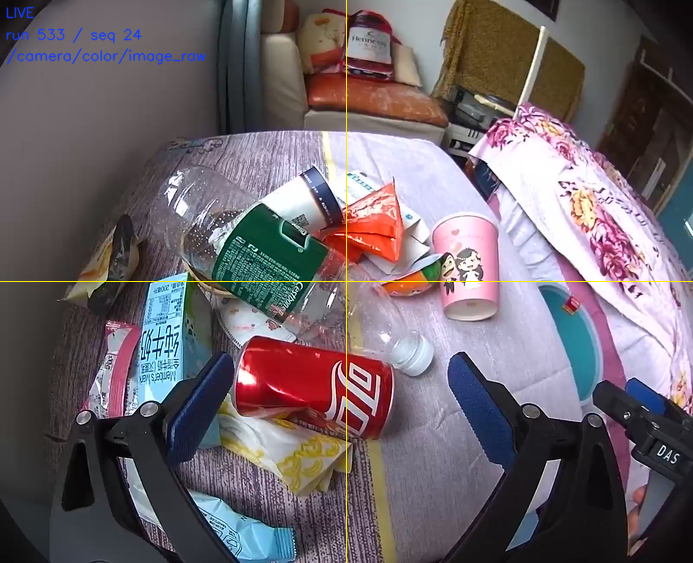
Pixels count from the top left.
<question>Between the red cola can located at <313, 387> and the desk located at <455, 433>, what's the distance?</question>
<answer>Approximately 13.0 centimetres.</answer>
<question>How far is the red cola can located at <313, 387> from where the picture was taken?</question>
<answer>Approximately 13.6 centimetres.</answer>
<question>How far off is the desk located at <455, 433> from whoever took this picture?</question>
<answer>Approximately 17.3 centimetres.</answer>
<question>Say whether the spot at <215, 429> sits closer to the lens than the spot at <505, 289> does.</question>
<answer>Yes.</answer>
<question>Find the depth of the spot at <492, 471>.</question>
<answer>Approximately 15.1 centimetres.</answer>
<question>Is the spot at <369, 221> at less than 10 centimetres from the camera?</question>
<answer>No.</answer>
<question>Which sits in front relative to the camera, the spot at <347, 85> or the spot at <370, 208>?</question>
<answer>The spot at <370, 208>.</answer>
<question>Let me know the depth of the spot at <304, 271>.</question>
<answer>Approximately 15.0 centimetres.</answer>
